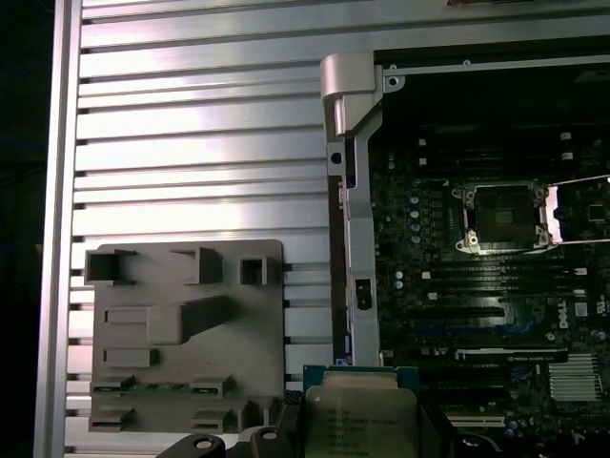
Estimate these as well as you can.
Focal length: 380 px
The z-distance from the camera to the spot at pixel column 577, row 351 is 361 mm.
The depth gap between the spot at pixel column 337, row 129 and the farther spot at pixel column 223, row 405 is 134 mm.
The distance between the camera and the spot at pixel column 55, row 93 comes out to 465 mm.
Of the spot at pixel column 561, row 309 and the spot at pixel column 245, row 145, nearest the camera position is the spot at pixel column 561, row 309.
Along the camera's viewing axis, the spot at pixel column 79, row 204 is 452 mm out.
